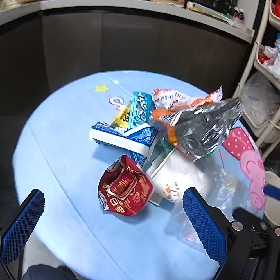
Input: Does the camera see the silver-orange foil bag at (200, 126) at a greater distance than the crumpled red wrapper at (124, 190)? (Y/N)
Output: N
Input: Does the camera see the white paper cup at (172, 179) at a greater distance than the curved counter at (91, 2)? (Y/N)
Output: N
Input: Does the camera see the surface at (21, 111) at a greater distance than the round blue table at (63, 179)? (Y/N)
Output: Y
